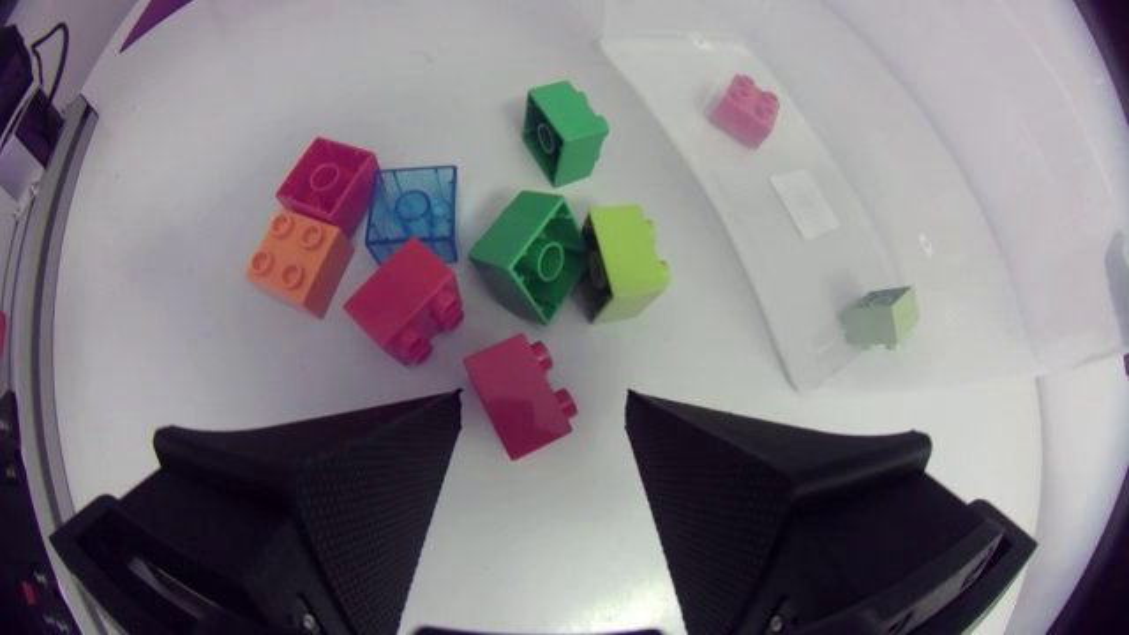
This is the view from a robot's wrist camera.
**Question:** Who's closer to the camera, the blue brick at <413, 209> or the red brick at <521, 394>?
**Answer:** red brick

**Question:** Edge to edge, how wide is the red brick at <521, 394> (cm)?
**Answer:** 2.0

**Question:** What's the spatial distance between the dark green brick at <533, 254> and the magenta brick at <327, 182> (cm)?
**Answer:** 9.2

